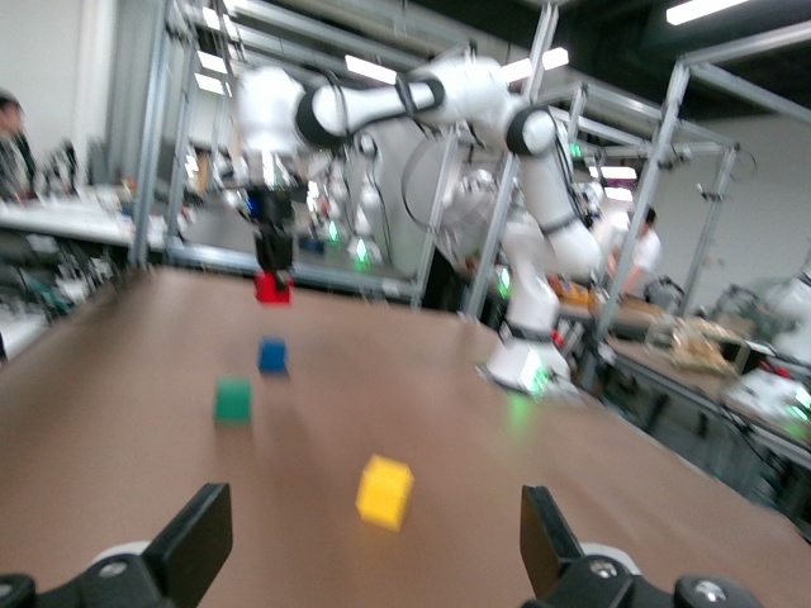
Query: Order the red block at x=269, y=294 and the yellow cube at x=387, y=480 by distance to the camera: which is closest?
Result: The yellow cube
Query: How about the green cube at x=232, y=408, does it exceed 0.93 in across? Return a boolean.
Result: True
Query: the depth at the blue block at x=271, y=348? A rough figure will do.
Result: 37 in
